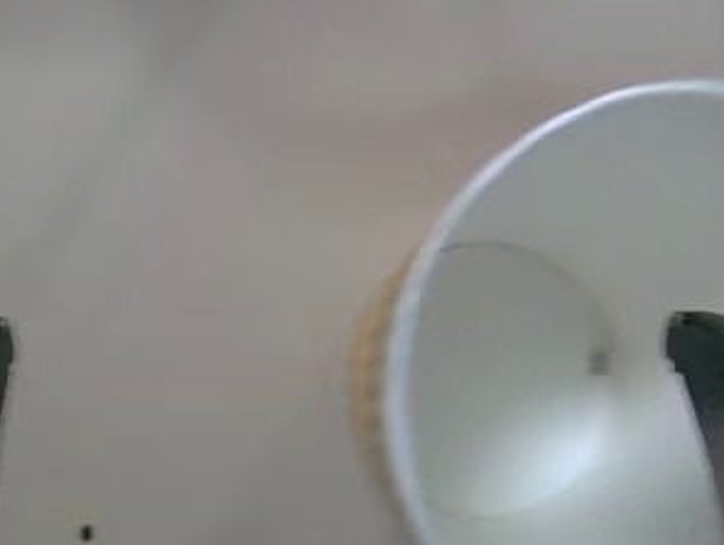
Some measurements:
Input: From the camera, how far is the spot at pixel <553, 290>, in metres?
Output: 0.197 m
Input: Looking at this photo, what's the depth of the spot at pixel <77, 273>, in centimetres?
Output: 18.0 cm
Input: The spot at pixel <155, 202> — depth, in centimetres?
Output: 18.4 cm
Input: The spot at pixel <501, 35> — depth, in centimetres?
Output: 20.1 cm
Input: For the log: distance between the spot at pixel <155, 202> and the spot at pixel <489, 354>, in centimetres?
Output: 7.1 cm
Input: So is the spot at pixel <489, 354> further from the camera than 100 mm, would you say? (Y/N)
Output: Y
